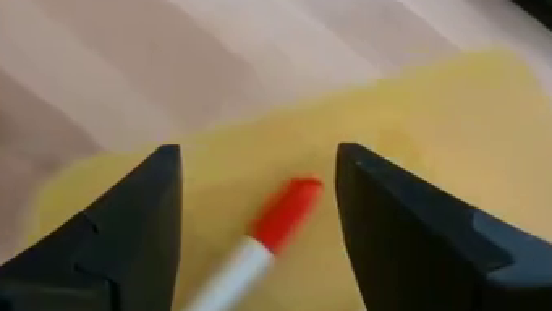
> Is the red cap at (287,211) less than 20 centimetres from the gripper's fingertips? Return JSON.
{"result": true}
